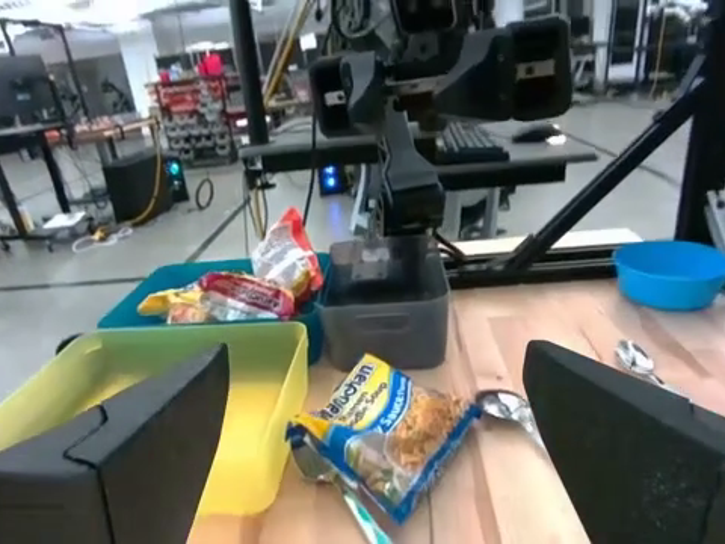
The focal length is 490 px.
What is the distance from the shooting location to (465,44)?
0.322 meters

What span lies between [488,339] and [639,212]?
3.112 metres

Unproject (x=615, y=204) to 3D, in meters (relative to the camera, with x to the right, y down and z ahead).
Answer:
(1.694, -0.451, 3.379)

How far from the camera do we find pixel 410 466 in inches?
13.95

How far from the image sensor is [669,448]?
2.72 inches

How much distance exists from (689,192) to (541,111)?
1.306ft

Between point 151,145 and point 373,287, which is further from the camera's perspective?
point 151,145

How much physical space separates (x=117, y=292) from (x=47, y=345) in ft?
1.966

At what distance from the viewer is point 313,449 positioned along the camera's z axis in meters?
0.379

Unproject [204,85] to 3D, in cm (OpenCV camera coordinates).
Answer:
(-157.9, -186.3, 480.0)

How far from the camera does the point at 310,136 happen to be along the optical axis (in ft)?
3.845

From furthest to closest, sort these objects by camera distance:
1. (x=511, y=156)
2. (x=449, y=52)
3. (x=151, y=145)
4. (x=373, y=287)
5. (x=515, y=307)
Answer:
(x=151, y=145) → (x=511, y=156) → (x=373, y=287) → (x=515, y=307) → (x=449, y=52)

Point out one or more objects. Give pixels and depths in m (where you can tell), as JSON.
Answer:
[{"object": "yellow bin", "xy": [256, 426]}, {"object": "packet", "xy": [384, 432], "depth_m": 0.368}]

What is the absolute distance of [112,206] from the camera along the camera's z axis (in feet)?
14.057

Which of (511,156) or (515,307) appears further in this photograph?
(511,156)

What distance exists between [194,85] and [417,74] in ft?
16.538

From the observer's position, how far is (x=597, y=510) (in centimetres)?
8.5

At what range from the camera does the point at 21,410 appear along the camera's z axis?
1.368ft
